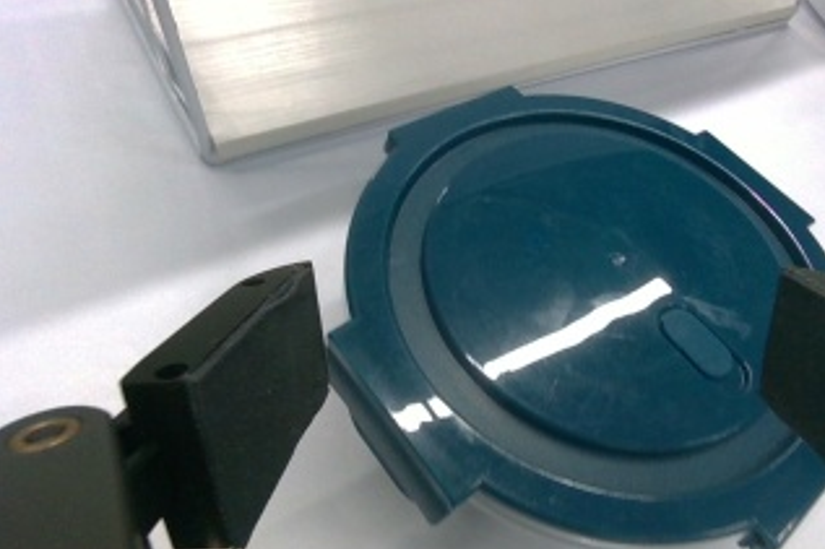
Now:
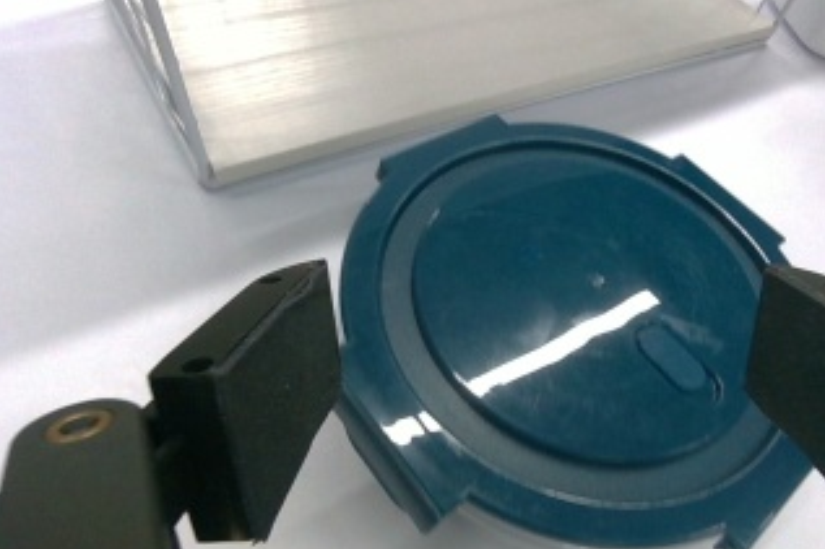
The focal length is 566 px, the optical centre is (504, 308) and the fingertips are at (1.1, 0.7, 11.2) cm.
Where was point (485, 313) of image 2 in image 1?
[499, 292]
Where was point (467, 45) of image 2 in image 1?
[480, 19]
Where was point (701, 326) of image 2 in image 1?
[728, 309]
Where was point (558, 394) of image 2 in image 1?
[576, 378]
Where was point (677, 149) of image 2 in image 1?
[700, 127]
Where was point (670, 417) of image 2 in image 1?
[695, 405]
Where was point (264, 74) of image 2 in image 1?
[268, 45]
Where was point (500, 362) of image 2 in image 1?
[517, 345]
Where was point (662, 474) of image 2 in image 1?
[687, 465]
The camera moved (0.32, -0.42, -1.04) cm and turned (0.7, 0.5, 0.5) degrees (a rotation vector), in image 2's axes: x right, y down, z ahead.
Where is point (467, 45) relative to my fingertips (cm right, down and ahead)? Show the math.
Same point in image 1: (480, 19)
Lens distortion: small
Corrected for the turn = (480, 19) rotated by (-0.7, -0.5, -0.5) degrees = (473, 28)
Shift in y = 28 − 45 = -17 px
Pixels from centre = 28 − 308 = -280 px
Depth = (focal length × move down − pixels from centre × move ahead) ÷ shift = (566 × (-0.42) − (-280) × (-1.04)) ÷ (-17) = (-237.72 − 291.2) ÷ (-17) = -528.92 ÷ (-17) = 31.1 cm
Right of the camera ≈ -2.1 cm
Down from the camera ≈ -14.6 cm
Offset = (right, down, depth) − fingertips = (-2.1, -14.6, 31.1) − (1.1, 0.7, 11.2) = (-3.2, -15.3, 19.9) cm
Between the fingers? no
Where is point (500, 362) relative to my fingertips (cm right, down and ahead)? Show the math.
Same point in image 1: (517, 345)
Lens distortion: small
Corrected for the turn = (517, 345) rotated by (-0.7, -0.5, -0.5) degrees = (512, 352)
Shift in x = 512 − 500 = 12 px
Pixels from centre = 512 − 504 = 8 px
Depth = (focal length × move right − pixels from centre × move ahead) ÷ shift = (566 × 0.32 − 8 × (-1.04)) ÷ 12 = (181.12 − (-8.32)) ÷ 12 = 189.44 ÷ 12 = 15.8 cm
Right of the camera = (x − centre x) × depth ÷ focal length = (500 − 504) × 15.8 ÷ 566 = -0.1 cm
Down from the camera = (y − centre y) × depth ÷ focal length = (362 − 308) × 15.8 ÷ 566 = 1.5 cm
Offset = (right, down, depth) − fingertips = (-0.1, 1.5, 15.8) − (1.1, 0.7, 11.2) = (-1.2, 0.8, 4.6) cm
Between the fingers? no
